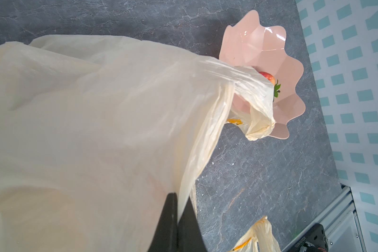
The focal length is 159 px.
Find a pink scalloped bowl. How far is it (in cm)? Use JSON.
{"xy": [254, 48], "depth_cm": 38.7}
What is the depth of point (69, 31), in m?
0.25
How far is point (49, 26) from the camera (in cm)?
23.7
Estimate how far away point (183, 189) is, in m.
0.09
